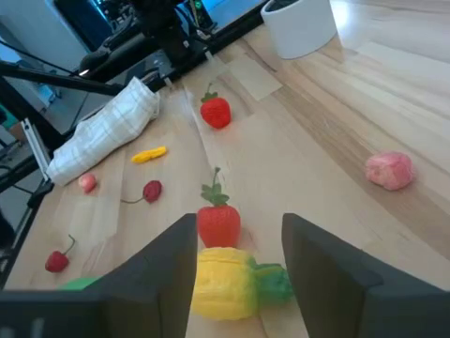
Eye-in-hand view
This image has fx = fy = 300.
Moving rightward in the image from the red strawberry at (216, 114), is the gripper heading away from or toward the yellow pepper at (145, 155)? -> away from
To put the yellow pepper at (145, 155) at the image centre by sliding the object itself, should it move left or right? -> right
